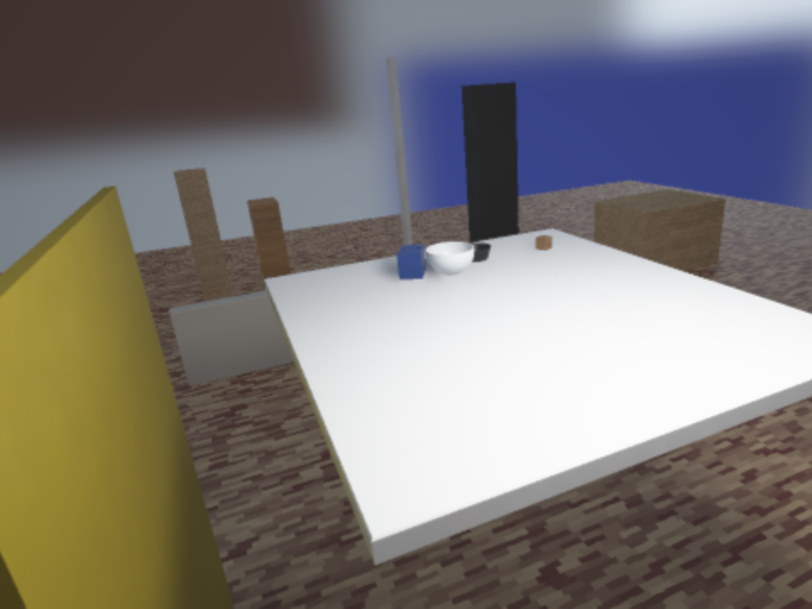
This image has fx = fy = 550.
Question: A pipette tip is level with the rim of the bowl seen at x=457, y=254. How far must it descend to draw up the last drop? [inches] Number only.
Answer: 1.9

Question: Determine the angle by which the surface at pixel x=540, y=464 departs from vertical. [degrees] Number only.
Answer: 90

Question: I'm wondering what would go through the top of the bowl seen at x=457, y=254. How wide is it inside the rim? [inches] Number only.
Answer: 3.7

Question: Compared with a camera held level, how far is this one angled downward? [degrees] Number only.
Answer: 21

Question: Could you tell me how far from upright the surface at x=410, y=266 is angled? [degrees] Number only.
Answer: 0

